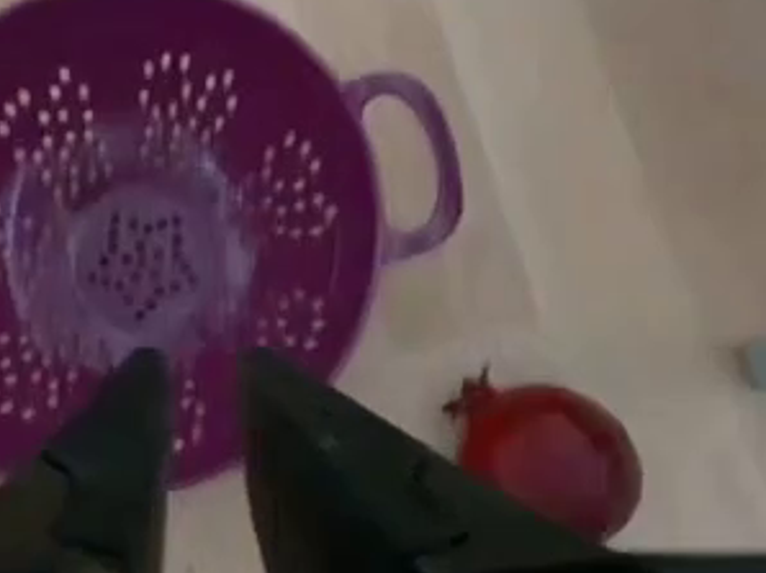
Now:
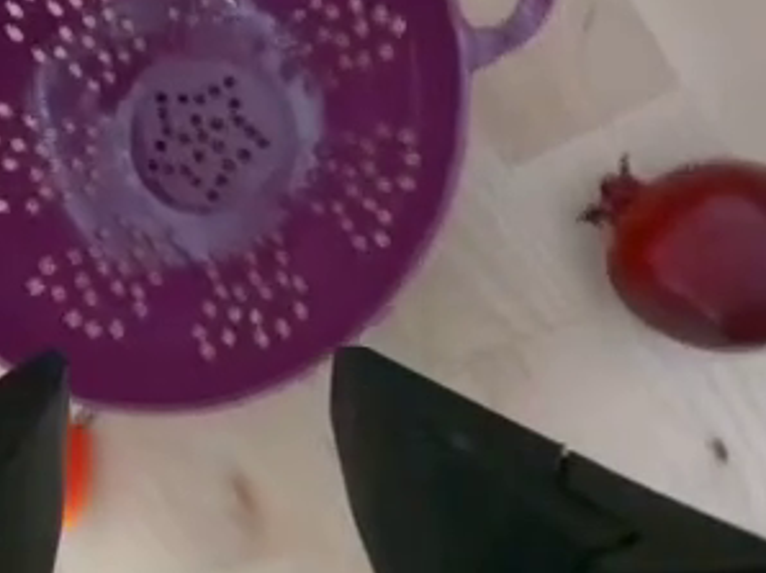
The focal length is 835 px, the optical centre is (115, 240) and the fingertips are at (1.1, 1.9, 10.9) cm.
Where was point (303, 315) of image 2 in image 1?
[197, 438]
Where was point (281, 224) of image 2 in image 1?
[195, 354]
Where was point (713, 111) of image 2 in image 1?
[559, 349]
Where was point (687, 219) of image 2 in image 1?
[525, 427]
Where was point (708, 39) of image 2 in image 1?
[565, 288]
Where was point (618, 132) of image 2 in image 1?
[484, 344]
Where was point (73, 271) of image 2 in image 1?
[0, 351]
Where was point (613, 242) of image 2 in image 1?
[463, 433]
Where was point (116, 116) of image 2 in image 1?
[72, 225]
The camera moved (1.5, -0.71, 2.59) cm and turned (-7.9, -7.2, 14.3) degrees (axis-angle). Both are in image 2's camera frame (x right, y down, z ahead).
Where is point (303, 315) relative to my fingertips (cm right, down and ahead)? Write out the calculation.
Match in image 1: (197, 438)
Lens distortion: small
With the camera's turn undone = (197, 438) rotated by (7.9, 7.2, -14.3) degrees = (334, 284)
Shift in x = 334 − 303 = 31 px
Pixels from centre = 334 − 115 = 219 px
Depth = (focal length × move right − pixels from centre × move ahead) / shift = (835 × 1.5 − 219 × 2.59) / 31 = (1252.5 − 567.21) / 31 = 685.29 / 31 = 22.1 cm
Right of the camera = (x − centre x) × depth / focal length = (303 − 115) × 22.1 / 835 = 5.0 cm
Down from the camera = (y − centre y) × depth / focal length = (315 − 240) × 22.1 / 835 = 2.0 cm
From the fingertips = (right, down, depth) − fingertips = (5.0, 2.0, 22.1) − (1.1, 1.9, 10.9) = (3.9, 0.1, 11.2) cm
Between the fingers? no
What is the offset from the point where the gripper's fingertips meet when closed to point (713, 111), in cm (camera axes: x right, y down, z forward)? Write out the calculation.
Match in image 1: (559, 349)
Lens distortion: small, but the point shifts too little to triangulate reliably
Depth by eye ≈ 22.4 cm
Right of the camera ≈ 16.2 cm
Down from the camera ≈ -3.5 cm
From the fingertips = (right, down, depth) − fingertips = (16.2, -3.5, 22.4) − (1.1, 1.9, 10.9) = (15.1, -5.4, 11.5) cm
Between the fingers? no
